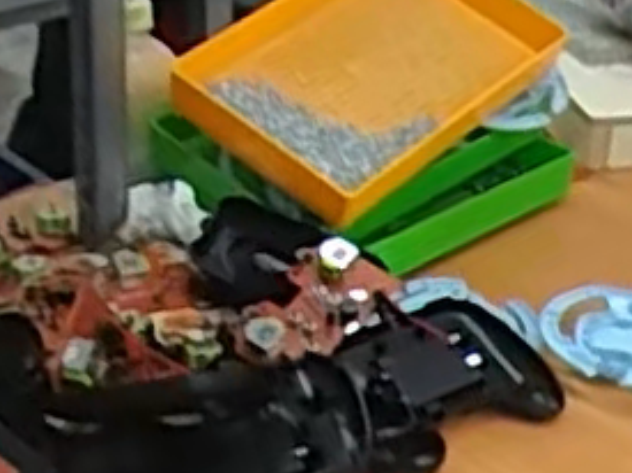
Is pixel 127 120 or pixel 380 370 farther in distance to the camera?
pixel 127 120

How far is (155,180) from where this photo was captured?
897 millimetres

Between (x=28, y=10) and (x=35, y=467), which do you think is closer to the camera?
(x=35, y=467)

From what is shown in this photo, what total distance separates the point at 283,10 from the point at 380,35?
2.70 inches

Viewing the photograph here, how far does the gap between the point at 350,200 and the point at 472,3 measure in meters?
0.232

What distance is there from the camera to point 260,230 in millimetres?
820

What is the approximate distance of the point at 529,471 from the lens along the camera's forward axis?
2.313 feet

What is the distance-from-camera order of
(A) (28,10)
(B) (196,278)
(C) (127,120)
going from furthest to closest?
(A) (28,10), (C) (127,120), (B) (196,278)

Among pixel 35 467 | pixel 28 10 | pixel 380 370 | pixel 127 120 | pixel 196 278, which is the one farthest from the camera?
pixel 28 10

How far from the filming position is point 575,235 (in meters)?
0.960

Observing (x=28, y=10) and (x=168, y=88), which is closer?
(x=168, y=88)

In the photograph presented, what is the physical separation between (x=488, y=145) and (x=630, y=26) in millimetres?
243

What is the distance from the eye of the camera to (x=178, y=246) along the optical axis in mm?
823

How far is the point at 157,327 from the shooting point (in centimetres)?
77.0

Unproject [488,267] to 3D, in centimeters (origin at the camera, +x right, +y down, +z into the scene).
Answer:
(11.4, 2.0, 91.7)

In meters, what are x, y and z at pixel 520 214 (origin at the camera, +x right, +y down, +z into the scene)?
(0.141, -0.015, 0.953)

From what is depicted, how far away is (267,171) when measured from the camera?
84.9cm

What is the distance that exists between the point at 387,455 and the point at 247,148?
0.259m

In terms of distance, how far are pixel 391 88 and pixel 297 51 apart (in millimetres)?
72

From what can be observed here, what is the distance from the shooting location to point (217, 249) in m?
0.812

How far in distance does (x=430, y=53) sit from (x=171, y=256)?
9.75 inches

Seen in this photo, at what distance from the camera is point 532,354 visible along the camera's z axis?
78.7 centimetres

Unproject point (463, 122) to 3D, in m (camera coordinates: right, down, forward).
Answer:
(0.096, -0.074, 0.910)
